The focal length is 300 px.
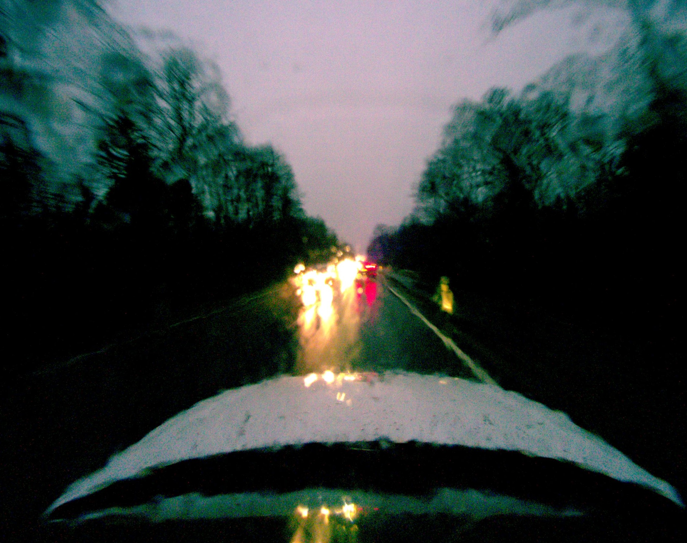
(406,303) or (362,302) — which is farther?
(362,302)

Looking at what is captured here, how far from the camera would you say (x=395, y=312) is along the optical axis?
901 centimetres

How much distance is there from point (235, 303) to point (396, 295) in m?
7.10

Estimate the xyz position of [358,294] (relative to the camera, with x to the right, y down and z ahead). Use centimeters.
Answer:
(122, 184, 2394)

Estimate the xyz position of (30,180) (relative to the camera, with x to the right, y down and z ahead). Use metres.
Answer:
(-12.69, -3.66, 12.70)

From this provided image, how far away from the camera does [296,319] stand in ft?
26.3

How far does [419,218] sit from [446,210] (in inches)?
125

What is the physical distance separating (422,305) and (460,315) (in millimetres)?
2194

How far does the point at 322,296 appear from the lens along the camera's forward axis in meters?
23.0

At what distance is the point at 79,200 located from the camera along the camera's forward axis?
12806 millimetres

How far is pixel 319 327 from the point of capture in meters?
7.17

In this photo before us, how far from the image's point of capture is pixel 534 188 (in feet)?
68.3

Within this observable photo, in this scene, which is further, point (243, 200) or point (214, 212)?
point (214, 212)

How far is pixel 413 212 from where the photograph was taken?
3573 centimetres

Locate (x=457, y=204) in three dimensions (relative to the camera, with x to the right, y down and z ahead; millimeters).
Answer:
(12628, -7314, 32067)

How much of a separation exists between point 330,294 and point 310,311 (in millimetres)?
13663

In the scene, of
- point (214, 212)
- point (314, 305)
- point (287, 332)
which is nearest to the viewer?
point (287, 332)

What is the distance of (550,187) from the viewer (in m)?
27.6

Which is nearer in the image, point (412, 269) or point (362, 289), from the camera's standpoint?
point (362, 289)

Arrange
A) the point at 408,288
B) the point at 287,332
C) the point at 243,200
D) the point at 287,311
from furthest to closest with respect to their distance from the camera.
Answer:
the point at 243,200, the point at 408,288, the point at 287,311, the point at 287,332

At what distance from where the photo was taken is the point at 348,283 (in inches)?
938

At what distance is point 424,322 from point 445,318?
0.89m

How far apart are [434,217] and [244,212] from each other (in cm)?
2083
